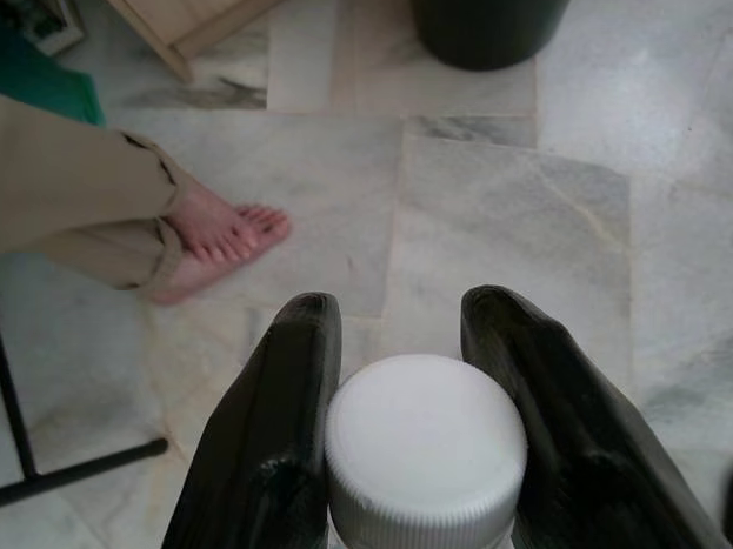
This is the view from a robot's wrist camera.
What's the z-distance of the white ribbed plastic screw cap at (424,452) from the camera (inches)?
2.4 in

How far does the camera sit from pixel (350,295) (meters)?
0.689 m

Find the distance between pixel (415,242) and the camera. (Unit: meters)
0.688 m

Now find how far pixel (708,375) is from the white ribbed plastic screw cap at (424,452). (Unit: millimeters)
667 mm

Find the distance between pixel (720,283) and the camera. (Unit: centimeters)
59.8 cm

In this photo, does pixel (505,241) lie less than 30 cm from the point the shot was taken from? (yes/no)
no

